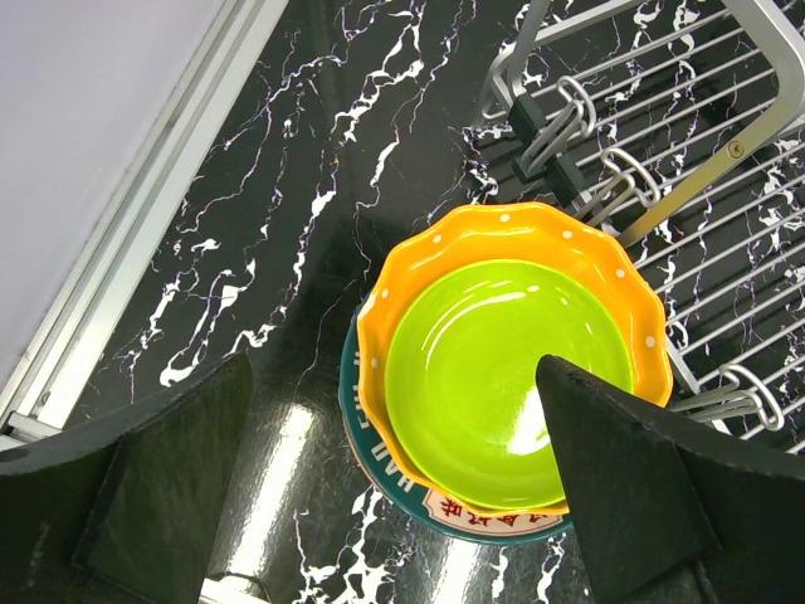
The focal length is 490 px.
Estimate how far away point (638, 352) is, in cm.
31.2
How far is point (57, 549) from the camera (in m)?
0.064
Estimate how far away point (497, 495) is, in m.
0.287
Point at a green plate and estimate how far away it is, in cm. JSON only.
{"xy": [471, 340], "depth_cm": 30.5}
